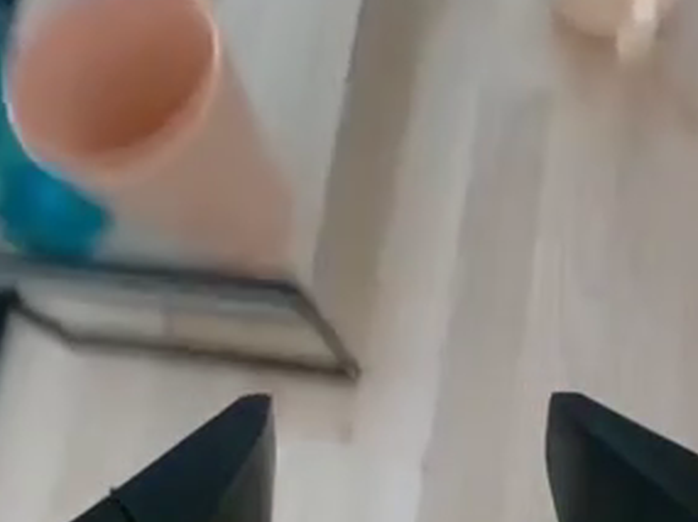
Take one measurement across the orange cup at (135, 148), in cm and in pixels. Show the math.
Actual size: about 6.3 cm
Edges: (68, 178), (245, 100)
Size in the image = sqrt((245 - 68)^2 + (178 - 100)^2) = 193 px
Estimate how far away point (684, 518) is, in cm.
7.2
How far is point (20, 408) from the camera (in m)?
0.537
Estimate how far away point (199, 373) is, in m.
0.520
